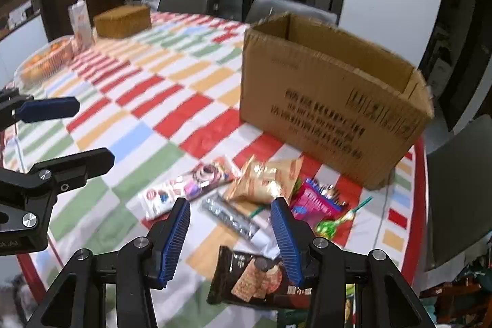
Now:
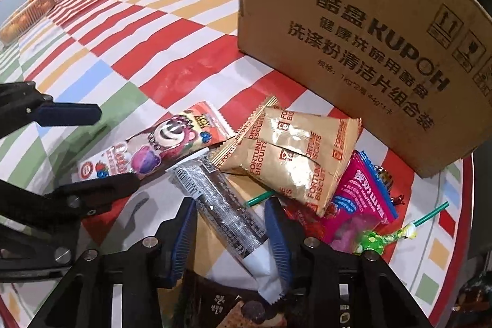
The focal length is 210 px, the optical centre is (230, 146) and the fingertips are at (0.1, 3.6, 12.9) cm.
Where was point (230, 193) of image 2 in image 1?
[238, 211]
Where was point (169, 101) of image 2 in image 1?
[200, 154]
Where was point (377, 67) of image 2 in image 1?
[321, 128]
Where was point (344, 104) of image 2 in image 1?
[307, 151]
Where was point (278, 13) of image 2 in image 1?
[264, 100]
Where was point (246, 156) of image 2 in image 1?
[245, 188]
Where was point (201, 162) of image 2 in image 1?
[219, 195]
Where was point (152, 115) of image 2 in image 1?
[191, 163]
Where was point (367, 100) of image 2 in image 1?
[320, 147]
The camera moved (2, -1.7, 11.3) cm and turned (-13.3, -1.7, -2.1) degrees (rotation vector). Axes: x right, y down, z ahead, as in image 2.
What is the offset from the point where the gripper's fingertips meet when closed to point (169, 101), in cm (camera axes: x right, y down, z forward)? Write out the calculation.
In image 1: (200, 154)
Lens distortion: too large to triangulate
Estimated depth ≈ 16.9 cm
Right of the camera ≈ -5.1 cm
Down from the camera ≈ -3.8 cm
Offset = (right, down, depth) - fingertips = (-5.1, -3.8, 16.9) - (0.1, 3.6, 12.9) = (-5.2, -7.4, 4.0) cm
Between the fingers? no
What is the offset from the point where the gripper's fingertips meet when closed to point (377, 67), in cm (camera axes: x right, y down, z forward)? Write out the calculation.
In image 1: (321, 128)
Lens distortion: too large to triangulate
Estimated depth ≈ 11.0 cm
Right of the camera ≈ 10.0 cm
Down from the camera ≈ -5.3 cm
Offset = (right, down, depth) - fingertips = (10.0, -5.3, 11.0) - (0.1, 3.6, 12.9) = (9.9, -8.9, -1.9) cm
Between the fingers? no
